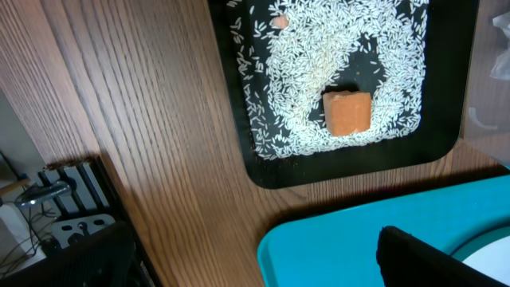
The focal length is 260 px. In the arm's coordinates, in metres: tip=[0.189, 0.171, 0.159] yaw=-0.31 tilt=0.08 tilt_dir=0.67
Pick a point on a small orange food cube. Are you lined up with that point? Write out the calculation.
Small orange food cube: at (347, 106)
Going straight down, the gripper lands at: (248, 114)
Gap right in the picture ≈ 0.086 m
Gap up in the picture ≈ 0.014 m
Picture right, in the arm's axes = (cos(yaw), sin(yaw)) = (cos(-0.31), sin(-0.31)) = (0.952, -0.305)
Picture up, in the arm's axes = (-sin(yaw), cos(yaw)) = (0.305, 0.952)
Move = gap right · picture right + gap up · picture up = 0.086 · (0.952, -0.305) + 0.014 · (0.305, 0.952) = (0.086, -0.013) m
Target = tip + move = (0.189, 0.171) + (0.086, -0.013) = (0.275, 0.158) m
Length of the move = √(0.086² + (-0.013)²) = 0.087 m
Lined up (within 0.02 m)? 0.087 ≥ 0.02, so no
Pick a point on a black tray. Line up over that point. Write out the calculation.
Black tray: at (417, 148)
Going straight down, the gripper lands at: (248, 114)
Gap right in the picture ≈ 0.173 m
Gap up in the picture ≈ -0.035 m
Picture right, in the arm's axes = (cos(yaw), sin(yaw)) = (cos(-0.31), sin(-0.31)) = (0.952, -0.305)
Picture up, in the arm's axes = (-sin(yaw), cos(yaw)) = (0.305, 0.952)
Move = gap right · picture right + gap up · picture up = 0.173 · (0.952, -0.305) + (-0.035) · (0.305, 0.952) = (0.154, -0.086) m
Target = tip + move = (0.189, 0.171) + (0.154, -0.086) = (0.343, 0.085) m
Length of the move = √(0.154² + (-0.086)²) = 0.176 m
Lined up to begin with (within 0.02 m)? 0.176 ≥ 0.02, so no
